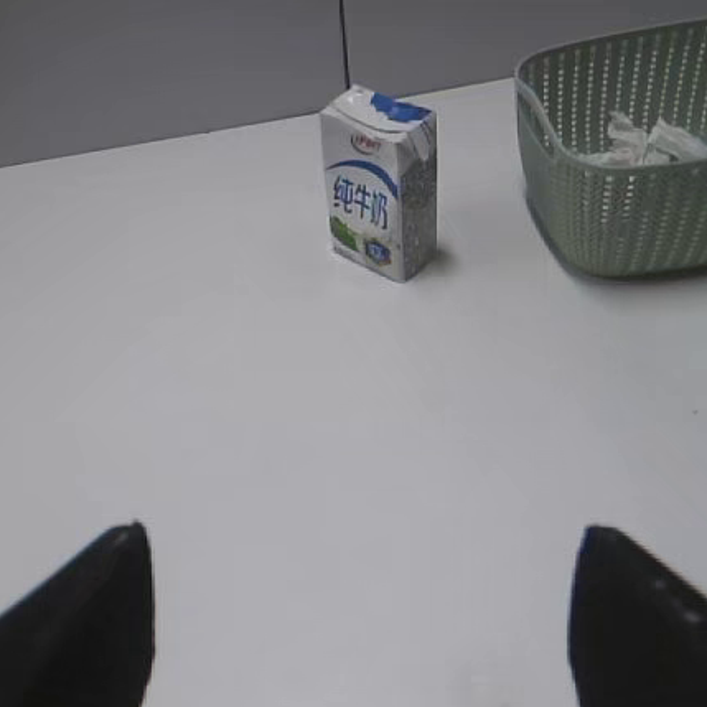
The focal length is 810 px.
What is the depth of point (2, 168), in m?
0.672
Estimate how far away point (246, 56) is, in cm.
65.2
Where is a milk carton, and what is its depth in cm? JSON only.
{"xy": [378, 139], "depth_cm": 45.7}
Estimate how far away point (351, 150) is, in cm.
47.9
